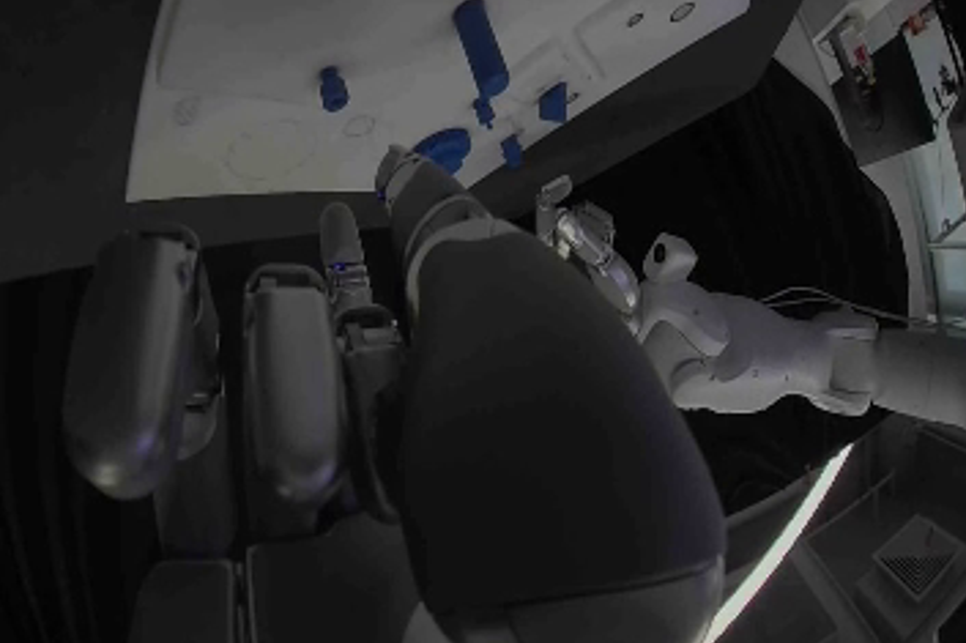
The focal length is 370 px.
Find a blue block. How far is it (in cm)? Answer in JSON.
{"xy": [483, 50], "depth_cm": 15.5}
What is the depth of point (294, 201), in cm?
31.7
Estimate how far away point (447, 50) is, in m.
0.185
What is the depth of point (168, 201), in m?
0.220
